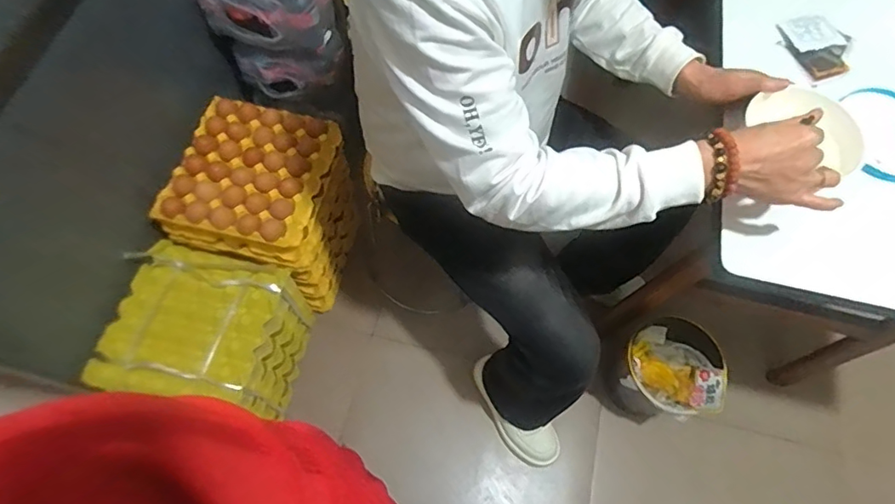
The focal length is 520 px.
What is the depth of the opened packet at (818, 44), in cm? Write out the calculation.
Endpoints: (781, 39), (851, 39)
True size ≈ 10.5 cm
Apparent size = 851 - 781 = 70 px
Depth = focal length * true size / apparent size = 520 * 10.5 / 70 = 78.0 cm
